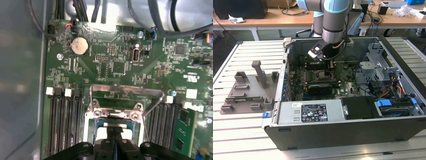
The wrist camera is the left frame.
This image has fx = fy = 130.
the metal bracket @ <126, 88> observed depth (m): 0.165
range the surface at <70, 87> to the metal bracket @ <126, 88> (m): 0.070
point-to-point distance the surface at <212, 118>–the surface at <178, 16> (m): 0.141
